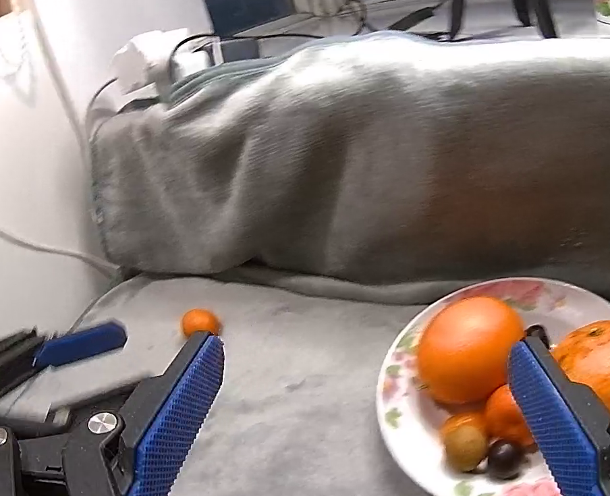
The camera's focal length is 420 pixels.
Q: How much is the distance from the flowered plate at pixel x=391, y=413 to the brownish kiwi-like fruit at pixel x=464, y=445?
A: around 0.054 m
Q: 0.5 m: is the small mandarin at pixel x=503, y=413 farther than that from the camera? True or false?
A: false
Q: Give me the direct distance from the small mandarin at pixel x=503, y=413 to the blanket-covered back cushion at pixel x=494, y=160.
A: around 0.156 m
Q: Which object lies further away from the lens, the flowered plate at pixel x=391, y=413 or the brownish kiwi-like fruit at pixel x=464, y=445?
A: the flowered plate
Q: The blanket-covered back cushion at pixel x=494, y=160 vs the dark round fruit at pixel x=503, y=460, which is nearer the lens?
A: the dark round fruit
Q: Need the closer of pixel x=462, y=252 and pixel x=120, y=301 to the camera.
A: pixel x=462, y=252
